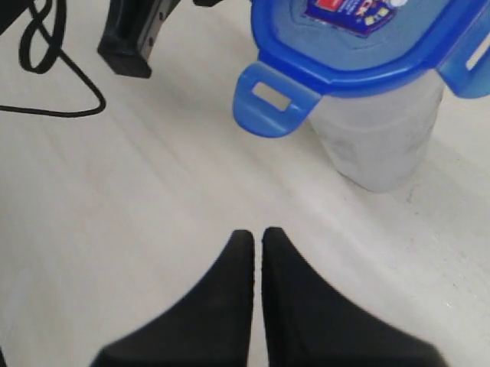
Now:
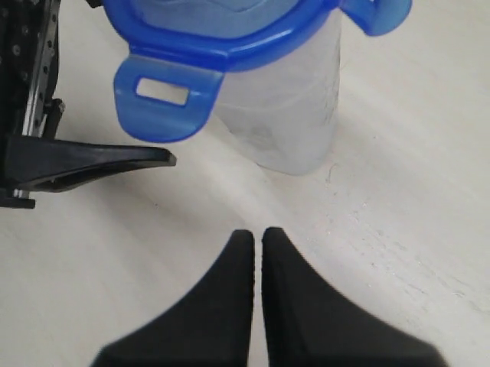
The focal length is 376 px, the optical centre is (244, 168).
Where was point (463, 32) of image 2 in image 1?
out of view
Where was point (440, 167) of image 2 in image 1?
out of view
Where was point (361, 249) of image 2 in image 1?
[442, 269]
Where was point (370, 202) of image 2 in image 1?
[452, 223]
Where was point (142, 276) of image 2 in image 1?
hidden
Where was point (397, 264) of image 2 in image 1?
[480, 286]
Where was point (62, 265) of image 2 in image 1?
[157, 261]
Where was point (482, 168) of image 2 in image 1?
out of view
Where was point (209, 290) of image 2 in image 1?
on the gripper
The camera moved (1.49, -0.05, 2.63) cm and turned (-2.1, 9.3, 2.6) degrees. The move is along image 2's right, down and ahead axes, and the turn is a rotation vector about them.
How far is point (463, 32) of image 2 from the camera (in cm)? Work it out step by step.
Same point in image 1: out of view, so can't triangulate
Estimated depth ≈ 27.0 cm
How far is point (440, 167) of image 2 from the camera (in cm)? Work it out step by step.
Same point in image 1: out of view, so can't triangulate
Estimated depth ≈ 25.0 cm
